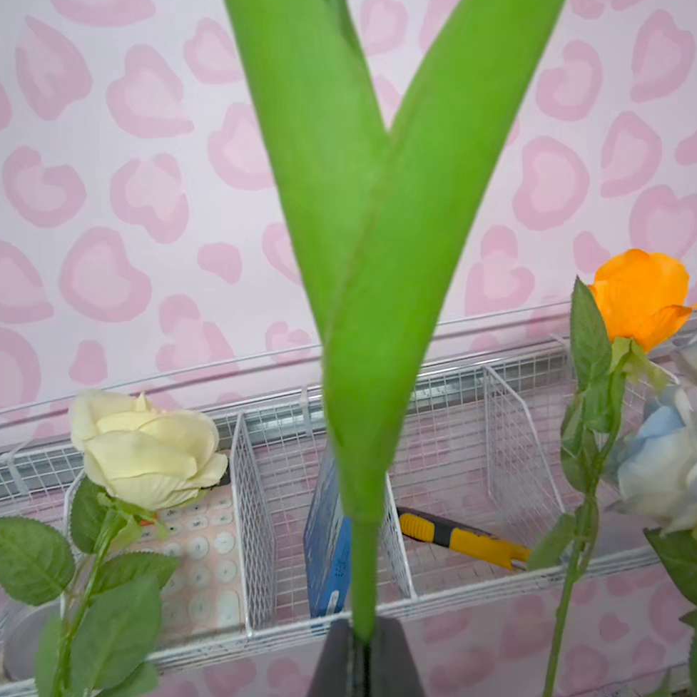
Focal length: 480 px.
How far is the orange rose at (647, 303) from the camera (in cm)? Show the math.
Actual size ≈ 5.7 cm
Edge pixels: (622, 254), (666, 339)
Apparent size = √((666 − 622)² + (339 − 254)²) = 96 px
Depth = focal length × actual size / apparent size = 480 × 5.7 / 96 = 28.5 cm
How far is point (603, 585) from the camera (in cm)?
50.2
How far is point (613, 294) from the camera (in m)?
0.292
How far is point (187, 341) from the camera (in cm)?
41.2
